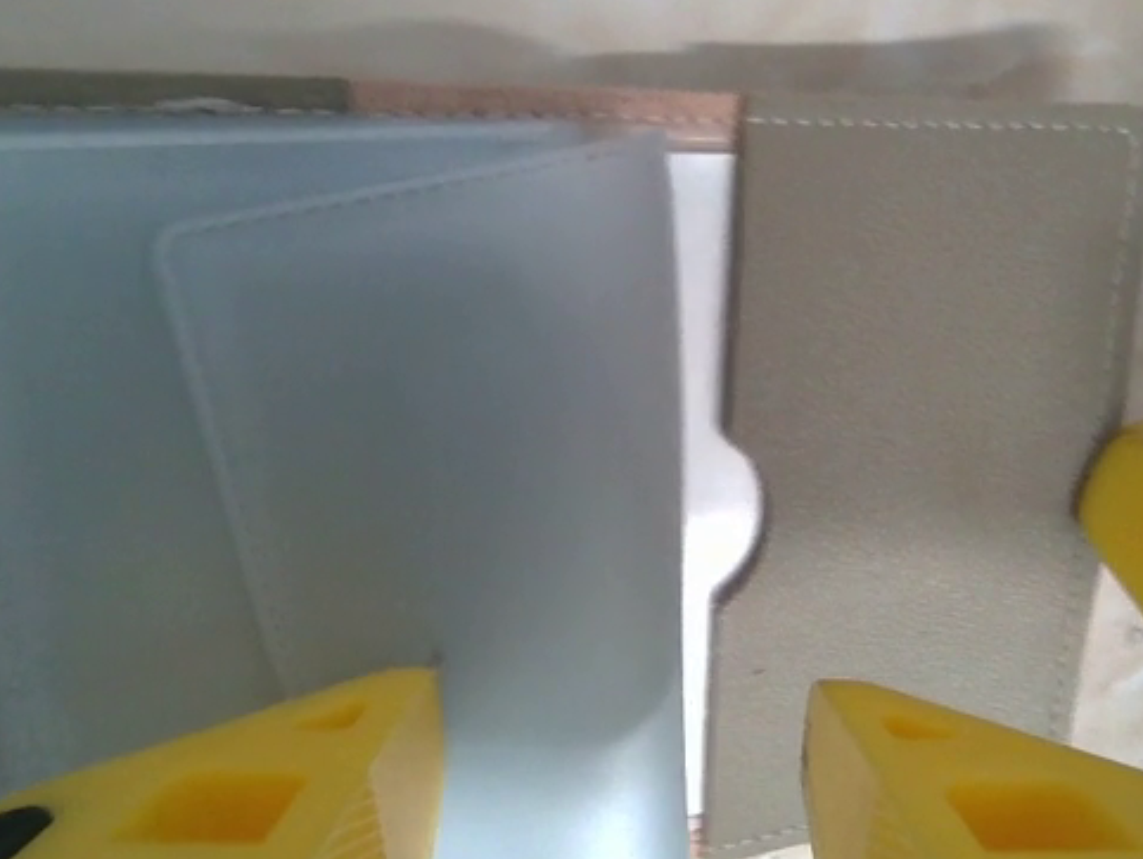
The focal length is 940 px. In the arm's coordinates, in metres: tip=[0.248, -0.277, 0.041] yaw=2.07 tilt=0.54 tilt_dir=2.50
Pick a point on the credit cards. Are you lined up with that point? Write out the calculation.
Credit cards: at (698, 350)
Spot straight below the gripper: (565, 656)
Error right in the image ≈ 0.020 m
Error up in the image ≈ 0.033 m
Image right, in the arm's axes = (cos(yaw), sin(yaw)) = (cos(2.07), sin(2.07)) = (-0.479, 0.878)
Image up, in the arm's axes = (-sin(yaw), cos(yaw)) = (-0.878, -0.479)
Move = error right × image right + error up × image up = 0.020 × (-0.479, 0.878) + 0.033 × (-0.878, -0.479) = (-0.039, 0.002) m
New position = tip + move = (0.248, -0.277) + (-0.039, 0.002) = (0.209, -0.275) m
Length of the move = √((-0.039)² + 0.002²) = 0.039 m
Lined up (within 0.02 m)? 0.039 ≥ 0.02, so no
